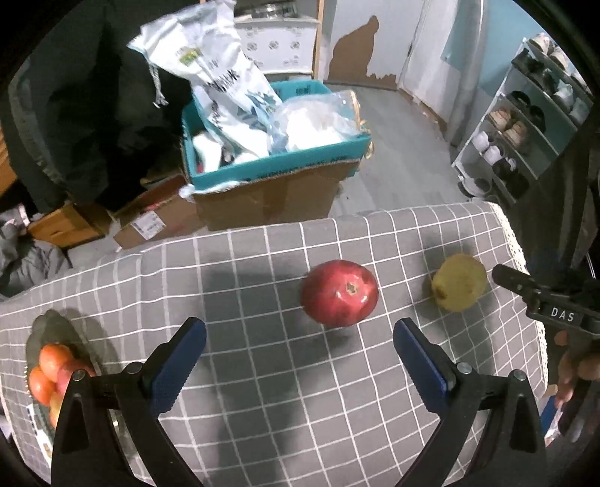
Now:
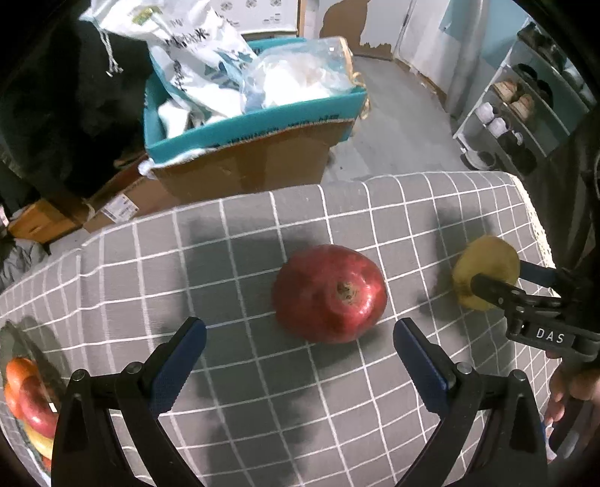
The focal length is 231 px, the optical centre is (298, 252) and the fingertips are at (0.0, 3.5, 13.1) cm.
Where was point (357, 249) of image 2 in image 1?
[360, 264]
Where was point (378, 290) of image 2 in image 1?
[372, 288]
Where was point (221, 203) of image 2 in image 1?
[265, 228]
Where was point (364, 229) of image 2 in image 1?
[364, 251]
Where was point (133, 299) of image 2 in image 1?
[193, 295]
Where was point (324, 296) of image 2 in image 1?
[338, 291]
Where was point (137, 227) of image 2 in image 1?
[197, 241]
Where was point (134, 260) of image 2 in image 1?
[194, 266]
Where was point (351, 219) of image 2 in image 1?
[355, 243]
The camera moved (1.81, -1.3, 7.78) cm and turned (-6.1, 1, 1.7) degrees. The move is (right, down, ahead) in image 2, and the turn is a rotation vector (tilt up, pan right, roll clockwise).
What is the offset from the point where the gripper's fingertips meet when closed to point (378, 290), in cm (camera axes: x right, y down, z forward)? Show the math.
Same point in image 1: (372, 288)
Lens distortion: small
With the camera's turn undone = (372, 288) rotated by (6.1, -1, -1.7) degrees = (367, 261)
Disparity in y = 261 − 290 = -29 px
Pixels from centre = 261 − 252 = 9 px
Depth = (focal length × move down − pixels from centre × move ahead) / disparity = (231 × (-1.3) − 9 × 7.78) / (-29) = (-300.3 − 70.02) / (-29) = -370.32 / (-29) = 12.8 cm
Right of the camera ≈ 4.7 cm
Down from the camera ≈ 2.2 cm
From the fingertips = (right, down, depth) − fingertips = (4.7, 2.2, 12.8) − (0.0, 3.5, 13.1) = (4.7, -1.3, -0.3) cm
Would the fingertips close on that exact spot? maybe
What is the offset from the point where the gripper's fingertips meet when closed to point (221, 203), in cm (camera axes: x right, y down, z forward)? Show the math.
Same point in image 1: (265, 228)
Lens distortion: too large to triangulate
Depth ≈ 17.3 cm
Right of the camera ≈ -6.1 cm
Down from the camera ≈ -3.9 cm
From the fingertips = (right, down, depth) − fingertips = (-6.1, -3.9, 17.3) − (0.0, 3.5, 13.1) = (-6.1, -7.4, 4.2) cm
Would the fingertips close on that exact spot? no
